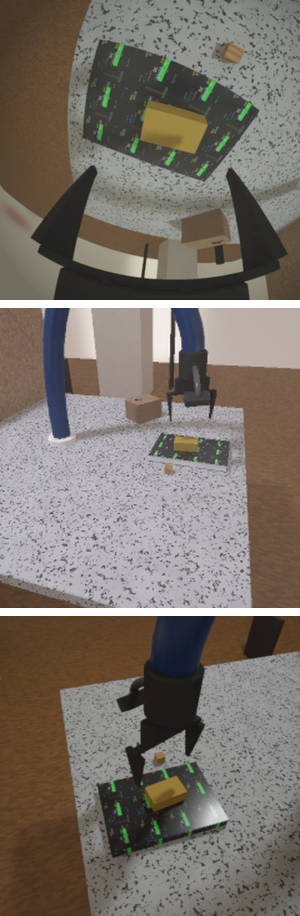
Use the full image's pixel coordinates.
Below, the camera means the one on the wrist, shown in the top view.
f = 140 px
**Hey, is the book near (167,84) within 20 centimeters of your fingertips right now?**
Yes.

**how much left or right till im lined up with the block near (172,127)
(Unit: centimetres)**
1.0 centimeters right.

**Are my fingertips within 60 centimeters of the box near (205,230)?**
Yes.

